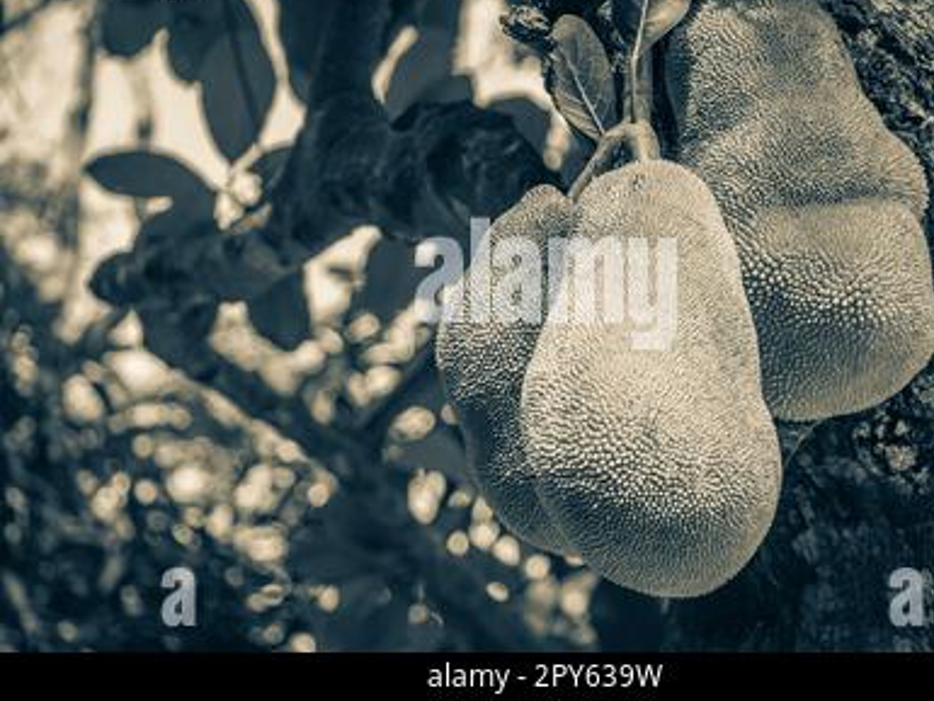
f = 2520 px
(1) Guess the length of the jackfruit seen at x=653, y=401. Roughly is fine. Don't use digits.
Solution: Twenty-nine centimetres
